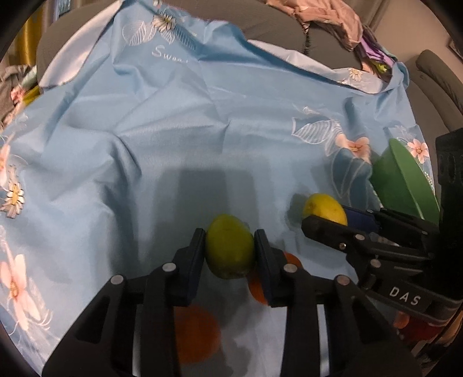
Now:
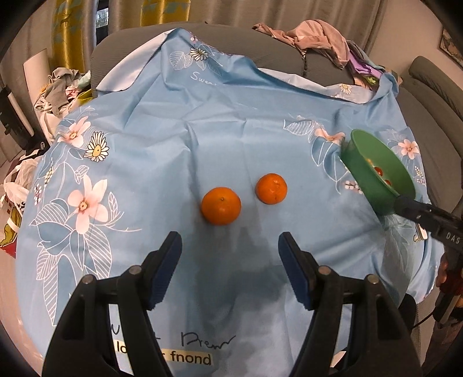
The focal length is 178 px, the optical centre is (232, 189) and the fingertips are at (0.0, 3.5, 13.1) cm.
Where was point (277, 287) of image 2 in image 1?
out of view
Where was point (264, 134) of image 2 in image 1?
[261, 147]
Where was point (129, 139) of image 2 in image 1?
[36, 182]
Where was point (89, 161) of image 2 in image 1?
[5, 217]
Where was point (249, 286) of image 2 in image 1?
out of view
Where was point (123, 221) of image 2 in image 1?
[55, 323]
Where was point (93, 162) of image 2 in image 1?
[8, 221]
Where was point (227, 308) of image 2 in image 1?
out of view
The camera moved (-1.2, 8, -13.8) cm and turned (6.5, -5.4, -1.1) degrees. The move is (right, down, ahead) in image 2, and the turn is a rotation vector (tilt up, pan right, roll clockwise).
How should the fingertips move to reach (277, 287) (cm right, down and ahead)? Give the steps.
Same point in image 1: out of view, so can't triangulate
Estimated depth ≈ 15.4 cm
Right of the camera ≈ 4.6 cm
Down from the camera ≈ 9.8 cm
From the fingertips = (right, down, depth) − fingertips = (4.6, 9.8, 15.4) − (0.0, 3.5, 13.1) = (4.6, 6.3, 2.3) cm
Would the fingertips close on that exact spot? no
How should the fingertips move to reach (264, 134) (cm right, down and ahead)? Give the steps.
Same point in image 1: (261, 147)
Lens distortion: small
Corrected for the turn = (261, 147) rotated by (-6.5, 5.4, 1.1) degrees = (278, 168)
Parallax in y = 168 − 134 = 34 px
Pixels from centre = 168 − 189 = -21 px
Depth = (focal length × move down − pixels from centre × move ahead) ÷ parallax = (178 × 8 − (-21) × (-13.8)) ÷ 34 = (1424 − 289.8) ÷ 34 = 1134.2 ÷ 34 = 33.4 cm
Right of the camera ≈ 6.3 cm
Down from the camera ≈ -10.8 cm
From the fingertips = (right, down, depth) − fingertips = (6.3, -10.8, 33.4) − (0.0, 3.5, 13.1) = (6.3, -14.3, 20.3) cm
Would the fingertips close on that exact spot? no
